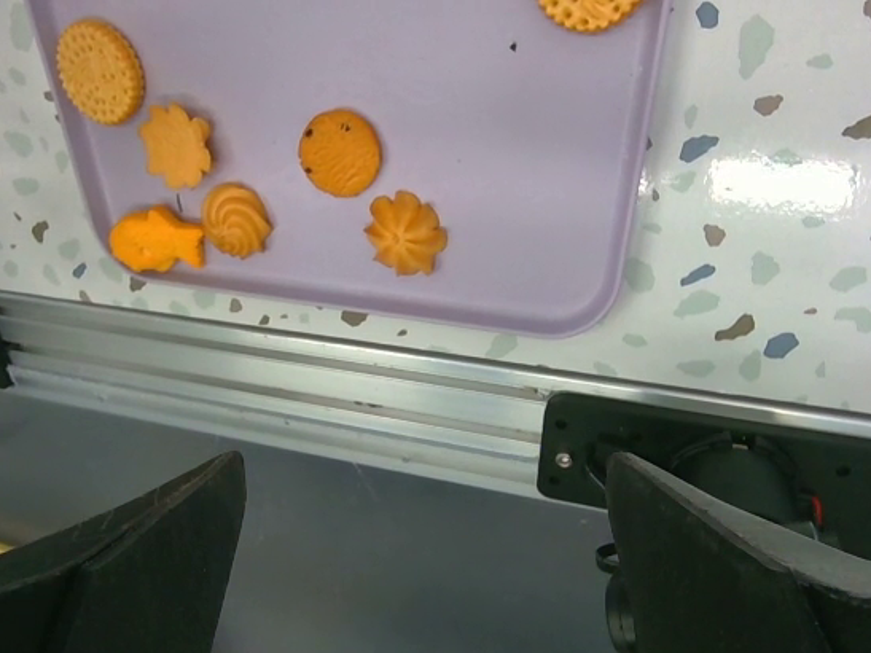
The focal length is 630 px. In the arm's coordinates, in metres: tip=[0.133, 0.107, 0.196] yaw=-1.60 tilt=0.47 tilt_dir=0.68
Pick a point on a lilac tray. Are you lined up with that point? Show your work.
Lilac tray: at (510, 118)
Going straight down, the gripper lands at: (548, 243)
Error right in the image ≈ -0.022 m
Error up in the image ≈ 0.056 m
Image right, in the arm's axes = (cos(yaw), sin(yaw)) = (cos(-1.60), sin(-1.60)) = (-0.029, -1.000)
Image up, in the arm's axes = (-sin(yaw), cos(yaw)) = (1.000, -0.029)
Move = error right × image right + error up × image up = -0.022 × (-0.029, -1.000) + 0.056 × (1.000, -0.029) = (0.057, 0.020) m
Goal = tip + move = (0.133, 0.107) + (0.057, 0.020) = (0.190, 0.127) m
Length of the move = √(0.057² + 0.020²) = 0.060 m
Lined up (within 0.02 m)? 0.060 ≥ 0.02, so no
